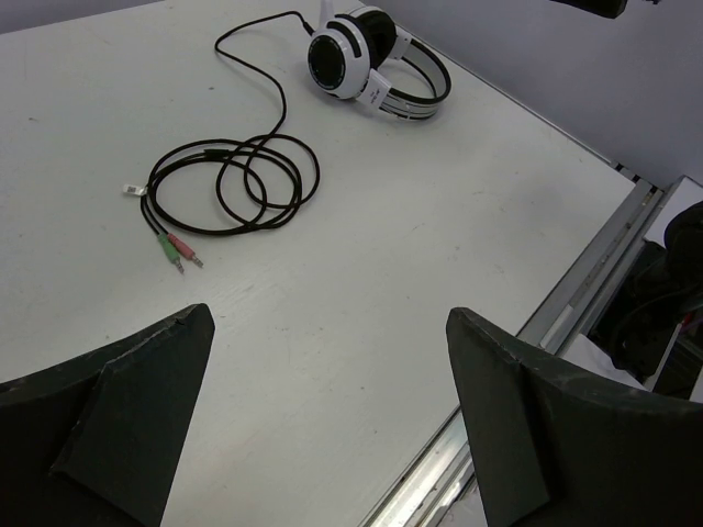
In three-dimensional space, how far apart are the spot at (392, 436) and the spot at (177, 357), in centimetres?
27.4 centimetres
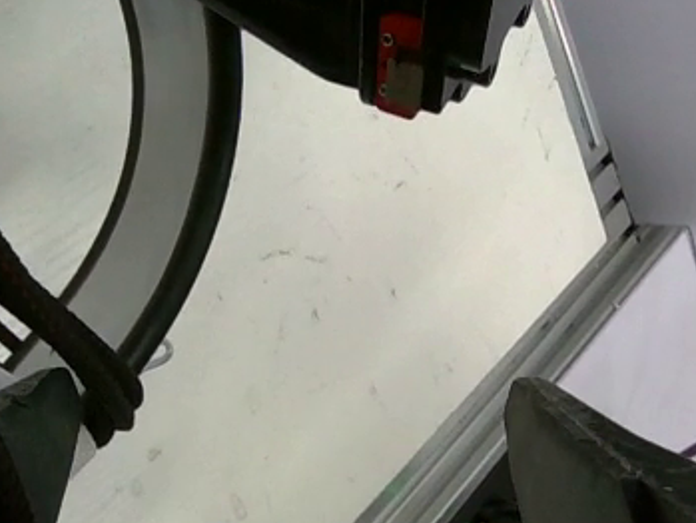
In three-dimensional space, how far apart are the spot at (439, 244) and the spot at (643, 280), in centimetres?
21.2 centimetres
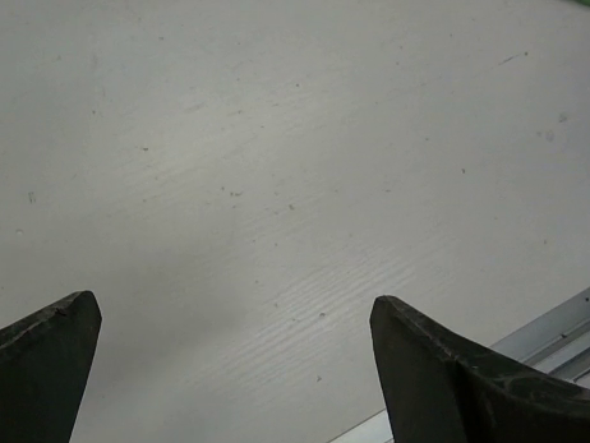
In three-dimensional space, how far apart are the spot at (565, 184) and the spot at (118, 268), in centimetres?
28.4 centimetres
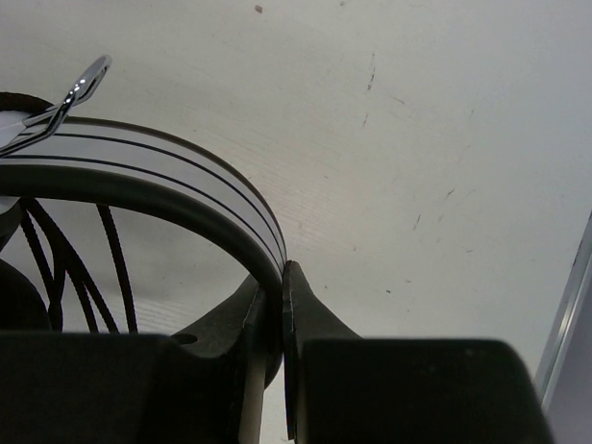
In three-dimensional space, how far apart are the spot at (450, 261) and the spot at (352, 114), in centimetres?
16.7 centimetres
